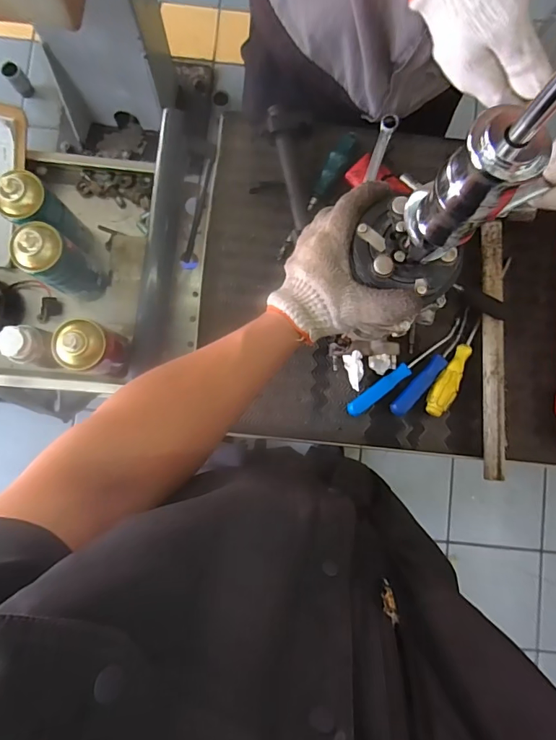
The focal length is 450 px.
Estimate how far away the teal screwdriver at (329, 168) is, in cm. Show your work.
Opposite edges: (348, 134), (312, 210)
Actual span across the line of sight: about 11.5 cm
Span in the image = sqrt((348 - 312)^2 + (210 - 134)^2) = 84 px
Distance from the camera = focal length * actual span / span in the image = 450 * 11.5 / 84 = 61.6 cm
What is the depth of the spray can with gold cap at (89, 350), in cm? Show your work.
Opposite edges: (50, 346), (128, 346)
Actual span across the line of sight: about 10.0 cm
Span in the image = 128 - 50 = 78 px
Distance from the camera = focal length * actual span / span in the image = 450 * 10.0 / 78 = 57.7 cm
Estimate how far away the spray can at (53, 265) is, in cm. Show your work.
Opposite edges: (12, 233), (106, 289)
Actual span across the line of sight: about 14.6 cm
Span in the image = sqrt((106 - 12)^2 + (289 - 233)^2) = 109 px
Distance from the camera = focal length * actual span / span in the image = 450 * 14.6 / 109 = 60.3 cm
